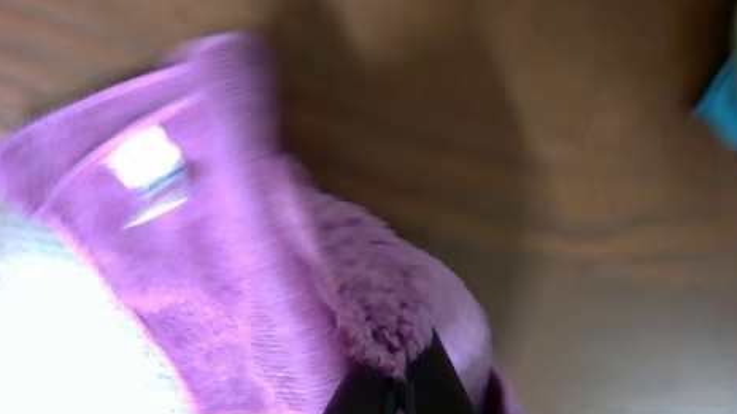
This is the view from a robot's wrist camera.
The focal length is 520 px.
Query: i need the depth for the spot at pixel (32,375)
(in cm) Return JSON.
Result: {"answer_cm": 23.9}
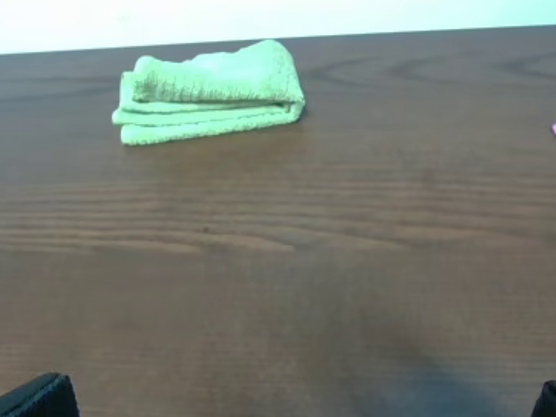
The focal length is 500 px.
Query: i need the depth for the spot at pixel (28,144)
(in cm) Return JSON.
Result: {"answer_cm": 45.9}
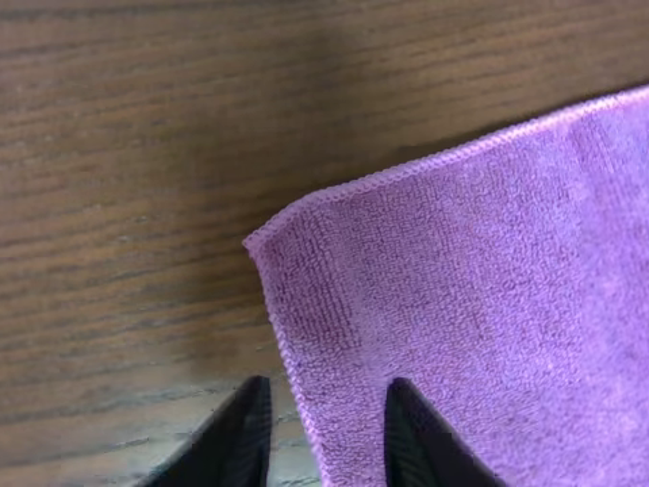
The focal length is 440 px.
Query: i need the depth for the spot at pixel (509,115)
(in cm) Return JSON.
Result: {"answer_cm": 16.1}
